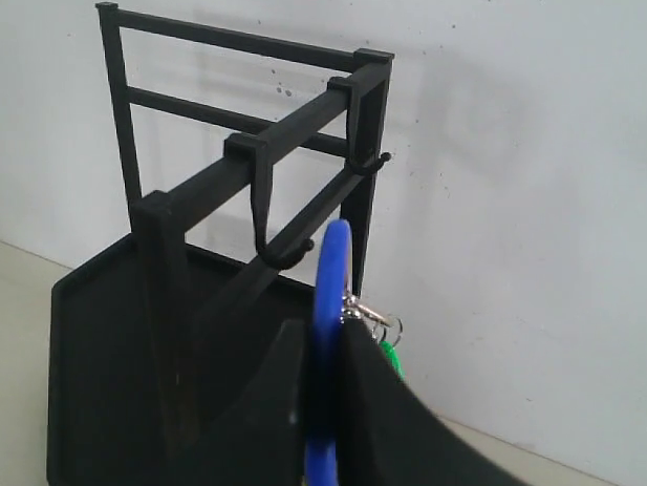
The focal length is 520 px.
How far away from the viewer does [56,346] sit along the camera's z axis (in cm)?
38.6

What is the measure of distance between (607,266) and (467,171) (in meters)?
0.133

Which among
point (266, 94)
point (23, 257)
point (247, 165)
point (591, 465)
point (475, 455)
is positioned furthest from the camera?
point (23, 257)

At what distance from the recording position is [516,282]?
0.456 meters

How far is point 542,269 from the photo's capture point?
0.440m

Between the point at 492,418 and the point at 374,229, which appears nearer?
the point at 374,229

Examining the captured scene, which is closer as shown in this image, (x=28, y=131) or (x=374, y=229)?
(x=374, y=229)

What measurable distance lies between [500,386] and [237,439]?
499 millimetres

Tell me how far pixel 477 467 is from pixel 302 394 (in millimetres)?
34

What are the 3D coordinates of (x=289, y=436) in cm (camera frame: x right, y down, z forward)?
(-0.5, 2.7, 7.4)

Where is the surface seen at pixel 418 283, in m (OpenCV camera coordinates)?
(0.092, 0.039, 0.501)

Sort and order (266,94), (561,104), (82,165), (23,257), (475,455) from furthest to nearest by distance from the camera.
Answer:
(23,257)
(82,165)
(266,94)
(561,104)
(475,455)

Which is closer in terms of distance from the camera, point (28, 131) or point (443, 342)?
point (443, 342)

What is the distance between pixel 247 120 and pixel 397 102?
12.3cm

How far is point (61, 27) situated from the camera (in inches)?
21.11

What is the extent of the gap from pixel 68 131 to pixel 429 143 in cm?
43.4

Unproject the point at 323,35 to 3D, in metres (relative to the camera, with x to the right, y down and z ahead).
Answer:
(0.000, -0.169, 0.415)

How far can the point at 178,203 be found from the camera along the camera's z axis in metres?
0.153

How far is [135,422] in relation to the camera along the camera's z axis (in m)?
0.346

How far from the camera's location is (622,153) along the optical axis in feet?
1.211

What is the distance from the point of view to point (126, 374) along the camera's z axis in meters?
0.378

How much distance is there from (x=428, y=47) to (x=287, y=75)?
0.409 feet

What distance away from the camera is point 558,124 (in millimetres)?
376
